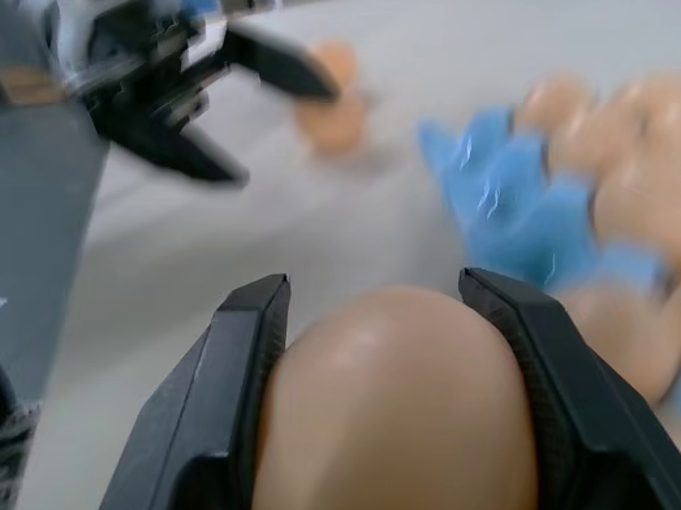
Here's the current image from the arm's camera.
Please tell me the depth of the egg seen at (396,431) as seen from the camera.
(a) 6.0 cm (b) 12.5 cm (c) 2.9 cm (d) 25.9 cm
a
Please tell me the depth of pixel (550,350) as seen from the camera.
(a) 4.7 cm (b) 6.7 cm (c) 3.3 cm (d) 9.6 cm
b
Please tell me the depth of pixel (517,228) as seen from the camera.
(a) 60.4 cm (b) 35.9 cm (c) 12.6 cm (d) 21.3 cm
d
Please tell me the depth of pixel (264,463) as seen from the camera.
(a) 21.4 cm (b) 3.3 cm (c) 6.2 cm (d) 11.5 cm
c
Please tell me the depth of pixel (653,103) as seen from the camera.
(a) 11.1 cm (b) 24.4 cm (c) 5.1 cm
b
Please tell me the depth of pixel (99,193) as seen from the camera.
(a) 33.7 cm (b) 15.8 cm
a
